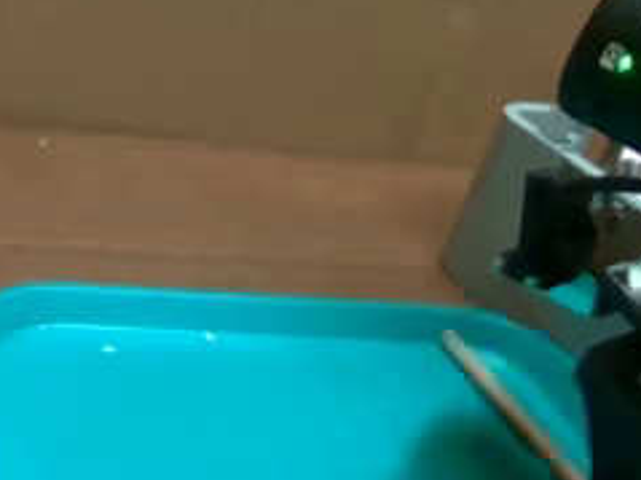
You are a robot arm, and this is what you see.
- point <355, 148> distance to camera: 66.7 centimetres.
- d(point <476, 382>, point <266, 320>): 10.3 centimetres.
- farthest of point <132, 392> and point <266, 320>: Point <266, 320>.
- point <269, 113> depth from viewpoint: 63.2 centimetres.
